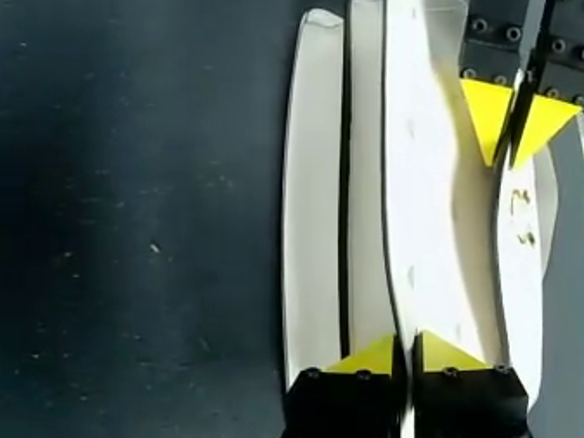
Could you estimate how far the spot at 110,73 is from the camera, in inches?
4.4 in

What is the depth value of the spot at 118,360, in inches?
4.2 in

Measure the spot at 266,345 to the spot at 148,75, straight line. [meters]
0.107 m

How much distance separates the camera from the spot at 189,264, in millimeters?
124 mm

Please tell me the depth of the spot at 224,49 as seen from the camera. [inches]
5.3 in

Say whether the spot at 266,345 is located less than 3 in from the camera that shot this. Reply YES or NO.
NO

